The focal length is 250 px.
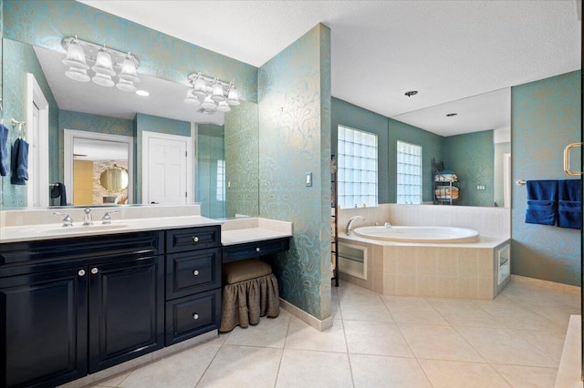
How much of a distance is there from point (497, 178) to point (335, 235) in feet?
7.28

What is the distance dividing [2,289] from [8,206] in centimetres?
63

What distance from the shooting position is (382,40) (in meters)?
2.16

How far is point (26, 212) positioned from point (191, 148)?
1.17 m

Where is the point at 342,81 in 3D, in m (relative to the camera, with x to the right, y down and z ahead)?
(0.59, -1.31, 2.93)

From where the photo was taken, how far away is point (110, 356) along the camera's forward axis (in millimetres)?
1470

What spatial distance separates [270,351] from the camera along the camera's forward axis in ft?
5.70

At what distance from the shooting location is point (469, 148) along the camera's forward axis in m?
3.47

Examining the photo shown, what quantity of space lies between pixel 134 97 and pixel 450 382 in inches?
115

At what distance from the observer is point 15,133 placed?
61.6 inches

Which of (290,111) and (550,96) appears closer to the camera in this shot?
(290,111)

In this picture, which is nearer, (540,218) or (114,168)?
(114,168)

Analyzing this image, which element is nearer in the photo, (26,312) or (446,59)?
(26,312)

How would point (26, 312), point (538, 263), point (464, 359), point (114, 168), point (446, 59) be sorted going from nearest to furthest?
point (26, 312)
point (464, 359)
point (114, 168)
point (446, 59)
point (538, 263)

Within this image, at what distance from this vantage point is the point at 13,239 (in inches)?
47.1

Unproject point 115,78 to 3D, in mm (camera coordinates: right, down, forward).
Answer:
(-1362, -891, 1945)

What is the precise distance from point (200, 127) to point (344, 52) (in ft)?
5.01

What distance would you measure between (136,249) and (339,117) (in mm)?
2866

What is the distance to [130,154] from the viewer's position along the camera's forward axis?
6.62 feet

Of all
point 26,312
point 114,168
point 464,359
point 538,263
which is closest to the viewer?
point 26,312

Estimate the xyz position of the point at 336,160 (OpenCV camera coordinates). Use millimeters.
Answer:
(514, -387, 2930)

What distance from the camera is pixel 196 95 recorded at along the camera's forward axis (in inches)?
89.4

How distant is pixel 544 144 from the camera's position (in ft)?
9.33
